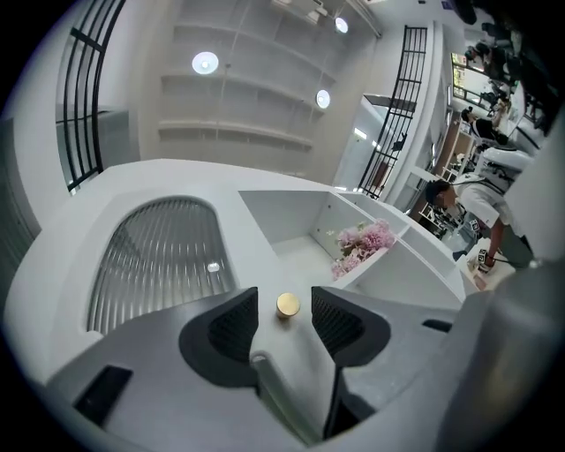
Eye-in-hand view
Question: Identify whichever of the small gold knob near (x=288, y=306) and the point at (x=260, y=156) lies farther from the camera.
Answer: point at (x=260, y=156)

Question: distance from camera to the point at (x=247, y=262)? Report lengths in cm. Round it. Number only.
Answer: 15

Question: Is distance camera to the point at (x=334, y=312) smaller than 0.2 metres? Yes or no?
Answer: Yes.

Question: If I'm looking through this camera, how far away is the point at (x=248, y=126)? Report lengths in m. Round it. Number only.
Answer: 3.59

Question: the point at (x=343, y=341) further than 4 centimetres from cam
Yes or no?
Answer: Yes.

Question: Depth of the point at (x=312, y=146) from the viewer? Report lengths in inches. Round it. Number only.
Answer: 203

